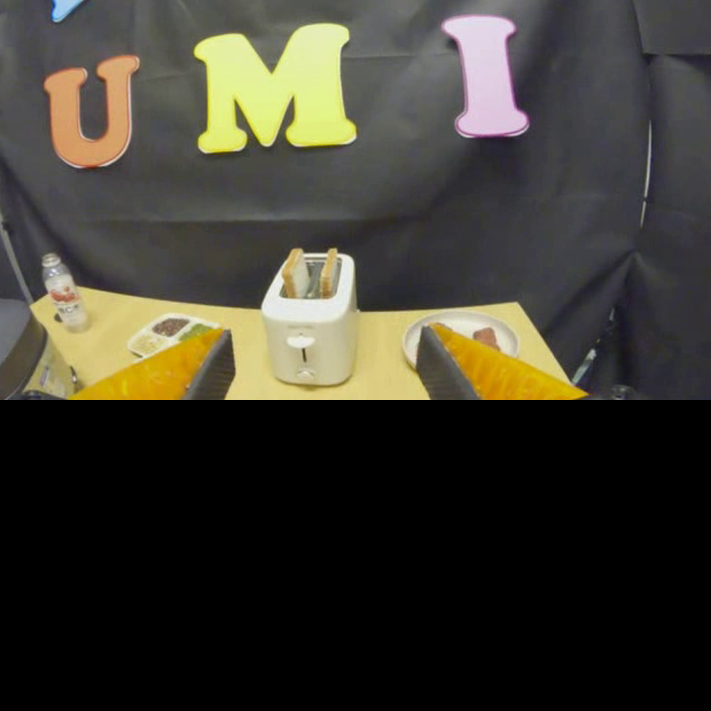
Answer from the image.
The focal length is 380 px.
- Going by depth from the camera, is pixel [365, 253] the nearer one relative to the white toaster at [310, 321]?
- nope
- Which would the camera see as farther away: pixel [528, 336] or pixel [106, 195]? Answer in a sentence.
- Measured from the camera, the farther of pixel [528, 336] and pixel [106, 195] is pixel [106, 195].
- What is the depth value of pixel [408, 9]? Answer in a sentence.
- From the viewpoint of this photo, pixel [408, 9] is 72 centimetres away.
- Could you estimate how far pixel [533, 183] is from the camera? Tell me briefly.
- The camera's distance to pixel [533, 183] comes out to 78 centimetres.
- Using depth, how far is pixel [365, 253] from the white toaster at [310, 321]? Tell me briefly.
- Straight-line distance, pixel [365, 253] to the white toaster at [310, 321]: 36 centimetres.
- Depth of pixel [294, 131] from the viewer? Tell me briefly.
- Looking through the camera, pixel [294, 131] is about 77 centimetres away.
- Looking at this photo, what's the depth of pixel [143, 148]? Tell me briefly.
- From the lens, pixel [143, 148] is about 76 centimetres away.
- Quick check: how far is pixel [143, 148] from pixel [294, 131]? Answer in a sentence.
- The actual distance between pixel [143, 148] and pixel [294, 131] is close to 37 centimetres.
